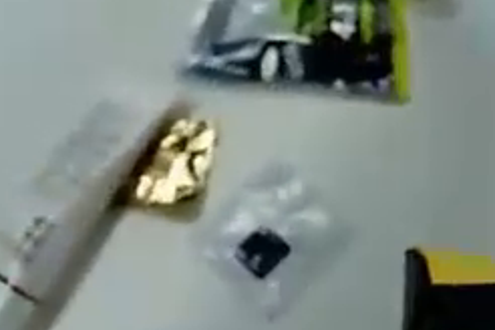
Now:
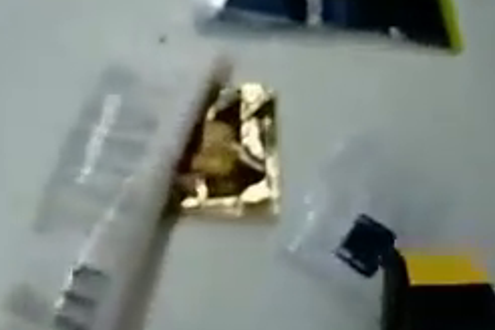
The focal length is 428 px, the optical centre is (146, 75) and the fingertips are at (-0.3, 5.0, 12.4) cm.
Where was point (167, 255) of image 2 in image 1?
[113, 233]
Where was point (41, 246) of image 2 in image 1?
[25, 208]
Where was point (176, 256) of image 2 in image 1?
[118, 235]
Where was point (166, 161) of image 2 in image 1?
[118, 164]
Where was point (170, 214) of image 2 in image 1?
[119, 203]
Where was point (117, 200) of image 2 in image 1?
[82, 185]
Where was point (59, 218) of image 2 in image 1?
[41, 192]
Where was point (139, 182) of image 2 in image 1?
[99, 175]
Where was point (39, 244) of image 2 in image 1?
[24, 207]
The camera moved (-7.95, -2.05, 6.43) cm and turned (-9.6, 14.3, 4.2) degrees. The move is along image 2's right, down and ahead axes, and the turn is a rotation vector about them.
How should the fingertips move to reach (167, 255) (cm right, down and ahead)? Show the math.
Match in image 1: (113, 233)
Lens distortion: large, but it mostly cancels out here
With the camera's turn undone = (113, 233) rotated by (9.6, -14.3, -4.2) degrees = (15, 167)
Parallax in x = 15 - 167 = -152 px
Pixels from centre = 15 - 146 = -131 px
Depth = (focal length * move right - pixels from centre * move ahead) / parallax = (428 * (-7.95) - (-131) * 6.43) / (-152) = (-3402.6 - (-842.33)) / (-152) = -2560.27 / (-152) = 16.8 cm
Right of the camera ~ 0.9 cm
Down from the camera ~ 7.5 cm
Offset = (right, down, depth) - fingertips = (0.9, 7.5, 16.8) - (-0.3, 5.0, 12.4) = (1.2, 2.5, 4.4) cm
Between the fingers? no
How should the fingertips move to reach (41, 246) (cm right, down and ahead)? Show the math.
Match in image 1: (25, 208)
Lens distortion: large, but it mostly cancels out here
With the camera's turn undone = (25, 208) rotated by (9.6, -14.3, -4.2) degrees = (-85, 155)
Parallax in x = -85 - 41 = -126 px
Pixels from centre = -85 - 146 = -231 px
Depth = (focal length * move right - pixels from centre * move ahead) / parallax = (428 * (-7.95) - (-231) * 6.43) / (-126) = (-3402.6 - (-1485.33)) / (-126) = -1917.27 / (-126) = 15.2 cm
Right of the camera ~ -4.1 cm
Down from the camera ~ 6.6 cm
Offset = (right, down, depth) - fingertips = (-4.1, 6.6, 15.2) - (-0.3, 5.0, 12.4) = (-3.8, 1.6, 2.8) cm
Between the fingers? no
